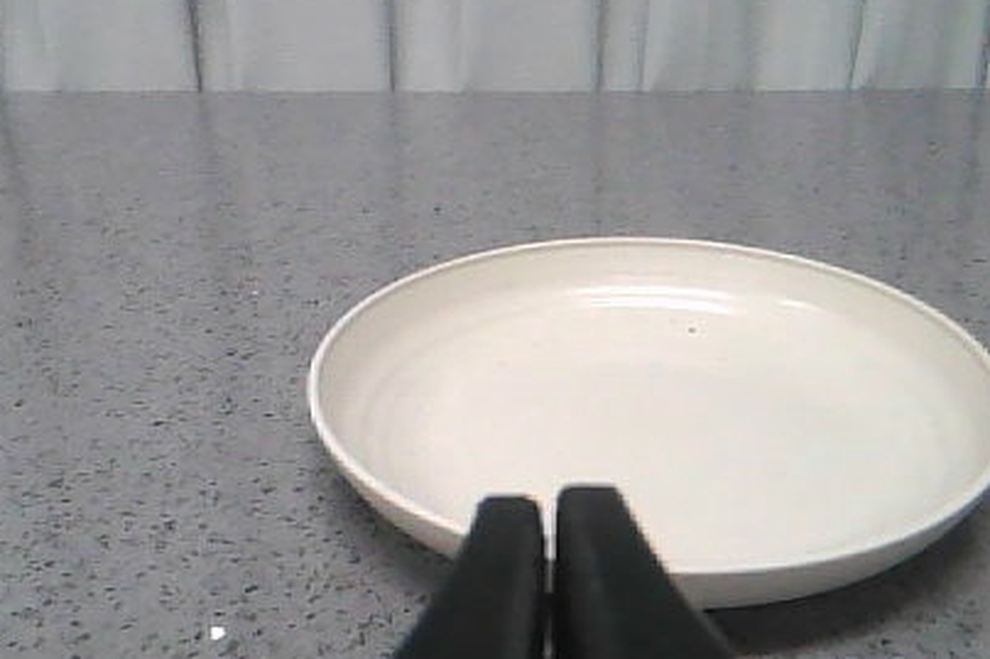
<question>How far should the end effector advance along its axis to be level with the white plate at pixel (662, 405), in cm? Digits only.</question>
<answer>22.8</answer>
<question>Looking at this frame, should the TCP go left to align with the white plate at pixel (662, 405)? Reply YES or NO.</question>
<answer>NO.</answer>
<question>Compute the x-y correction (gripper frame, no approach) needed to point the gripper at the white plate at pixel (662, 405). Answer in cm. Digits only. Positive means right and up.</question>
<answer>[4.2, -10.3]</answer>
